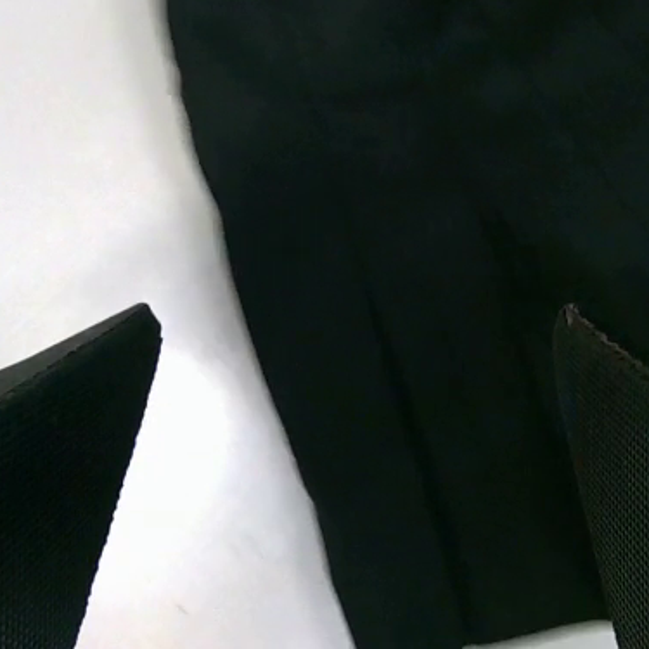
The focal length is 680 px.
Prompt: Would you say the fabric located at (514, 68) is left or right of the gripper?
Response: right

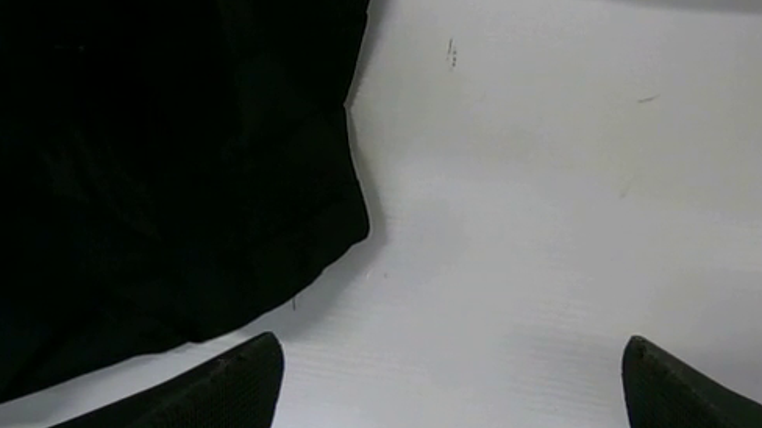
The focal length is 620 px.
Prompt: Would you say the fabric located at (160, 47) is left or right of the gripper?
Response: left

